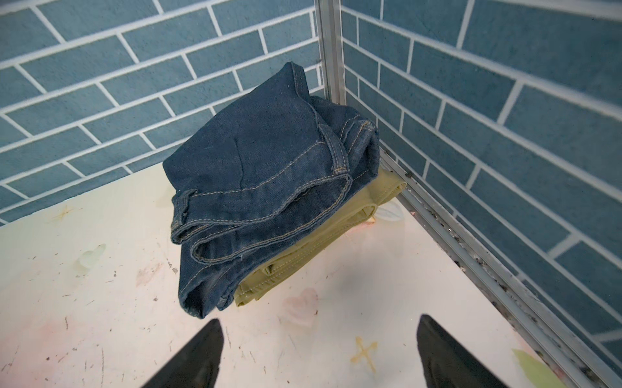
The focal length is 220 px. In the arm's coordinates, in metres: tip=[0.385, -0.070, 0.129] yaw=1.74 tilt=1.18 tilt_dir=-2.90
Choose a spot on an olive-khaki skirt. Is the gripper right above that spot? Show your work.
Olive-khaki skirt: pixel (320, 245)
Going straight down, the gripper lands at: (337, 364)
Offset right in the picture ~ -0.010 m
Offset up in the picture ~ 0.101 m
Picture right, in the arm's axes = (cos(yaw), sin(yaw)) = (cos(1.74), sin(1.74)) = (-0.168, 0.986)
Picture up, in the arm's axes = (-sin(yaw), cos(yaw)) = (-0.986, -0.168)
Move = offset right * picture right + offset up * picture up = -0.010 * (-0.168, 0.986) + 0.101 * (-0.986, -0.168) = (-0.098, -0.027) m
Goal = tip + move = (0.385, -0.070) + (-0.098, -0.027) = (0.287, -0.097) m
Length of the move = sqrt((-0.098)**2 + (-0.027)**2) = 0.102 m
Lined up (within 0.02 m)? 0.102 >= 0.02, so no
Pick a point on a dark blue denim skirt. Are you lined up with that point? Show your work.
Dark blue denim skirt: pixel (263, 161)
Going straight down, the gripper lands at: (337, 364)
Offset right in the picture ~ -0.062 m
Offset up in the picture ~ 0.165 m
Picture right, in the arm's axes = (cos(yaw), sin(yaw)) = (cos(1.74), sin(1.74)) = (-0.168, 0.986)
Picture up, in the arm's axes = (-sin(yaw), cos(yaw)) = (-0.986, -0.168)
Move = offset right * picture right + offset up * picture up = -0.062 * (-0.168, 0.986) + 0.165 * (-0.986, -0.168) = (-0.152, -0.089) m
Goal = tip + move = (0.385, -0.070) + (-0.152, -0.089) = (0.233, -0.159) m
Length of the move = sqrt((-0.152)**2 + (-0.089)**2) = 0.176 m
Lined up (within 0.02 m)? 0.176 >= 0.02, so no
